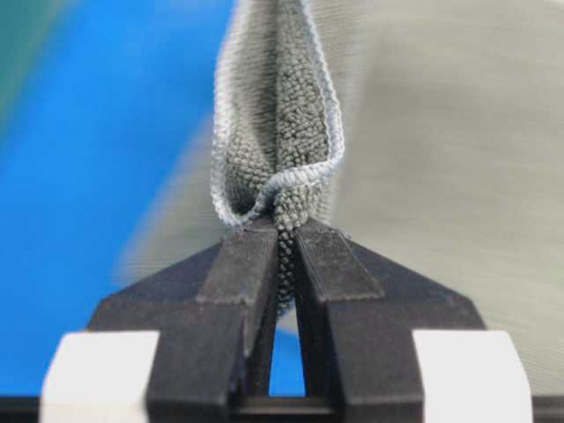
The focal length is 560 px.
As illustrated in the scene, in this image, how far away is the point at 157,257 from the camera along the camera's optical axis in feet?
0.937

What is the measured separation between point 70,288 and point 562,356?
0.237 metres

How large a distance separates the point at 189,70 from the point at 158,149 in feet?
0.164

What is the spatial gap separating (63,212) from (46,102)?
0.070 metres

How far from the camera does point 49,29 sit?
0.339 m

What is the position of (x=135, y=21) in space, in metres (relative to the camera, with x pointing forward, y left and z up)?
(0.333, 0.081, 0.111)

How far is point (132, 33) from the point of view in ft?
1.084

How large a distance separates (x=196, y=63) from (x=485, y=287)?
19.5 centimetres

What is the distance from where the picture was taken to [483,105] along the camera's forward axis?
0.282m

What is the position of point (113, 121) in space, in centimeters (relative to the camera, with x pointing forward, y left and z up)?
(31.5, 8.9, 4.9)

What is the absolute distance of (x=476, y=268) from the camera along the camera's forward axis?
0.869 ft

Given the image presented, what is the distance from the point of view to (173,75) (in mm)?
319

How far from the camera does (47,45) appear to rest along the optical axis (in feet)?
1.101

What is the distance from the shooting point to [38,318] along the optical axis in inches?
11.19

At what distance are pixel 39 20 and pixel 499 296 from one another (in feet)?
0.999

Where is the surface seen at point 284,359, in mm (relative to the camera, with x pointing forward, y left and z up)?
(263, -6, -71)

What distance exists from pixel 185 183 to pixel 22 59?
135 mm

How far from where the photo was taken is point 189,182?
0.297 metres
